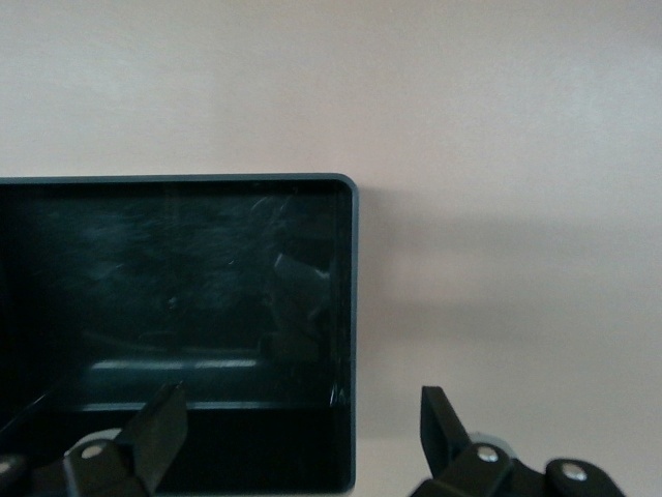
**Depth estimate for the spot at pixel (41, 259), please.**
350 mm

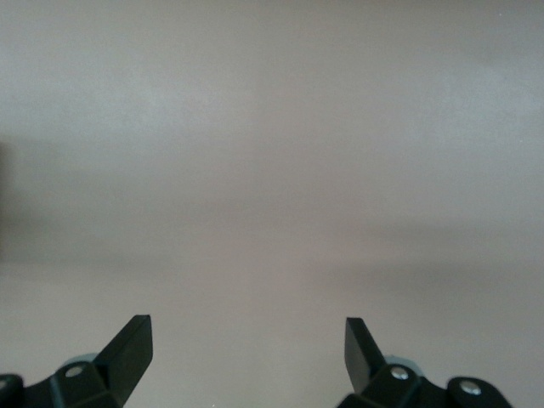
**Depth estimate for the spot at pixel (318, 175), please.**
537 mm

